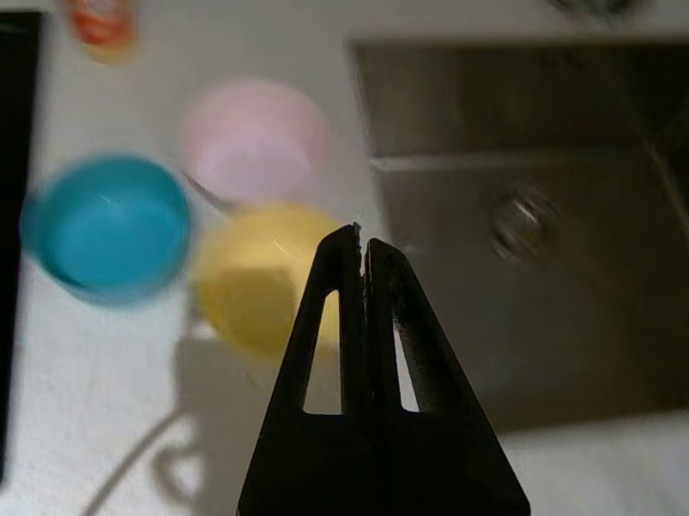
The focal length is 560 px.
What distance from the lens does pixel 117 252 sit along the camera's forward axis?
1.444 feet

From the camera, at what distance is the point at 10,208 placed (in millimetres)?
446

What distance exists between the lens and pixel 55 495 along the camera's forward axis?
0.360 meters

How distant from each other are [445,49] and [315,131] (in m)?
0.213

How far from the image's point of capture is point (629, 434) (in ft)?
1.423

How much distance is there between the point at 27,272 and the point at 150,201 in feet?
0.370

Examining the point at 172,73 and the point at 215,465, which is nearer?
the point at 215,465

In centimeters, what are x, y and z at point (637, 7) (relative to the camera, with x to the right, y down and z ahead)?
(33.3, -28.7, 66.6)

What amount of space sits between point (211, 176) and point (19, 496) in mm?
288

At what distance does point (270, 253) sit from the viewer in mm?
451

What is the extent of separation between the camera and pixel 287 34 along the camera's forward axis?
57.3 centimetres

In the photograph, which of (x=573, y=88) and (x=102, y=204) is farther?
(x=573, y=88)

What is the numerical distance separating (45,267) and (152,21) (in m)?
0.298

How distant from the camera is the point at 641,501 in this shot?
0.413 m

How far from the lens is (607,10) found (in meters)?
0.623

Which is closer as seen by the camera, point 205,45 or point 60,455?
point 60,455

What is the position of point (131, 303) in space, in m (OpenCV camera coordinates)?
(-0.165, 0.035, 0.417)

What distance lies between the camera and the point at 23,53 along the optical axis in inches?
20.38

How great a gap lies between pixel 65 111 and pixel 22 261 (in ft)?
0.500

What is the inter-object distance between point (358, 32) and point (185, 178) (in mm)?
252

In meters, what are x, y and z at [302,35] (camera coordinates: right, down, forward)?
(-0.044, -0.229, 0.575)
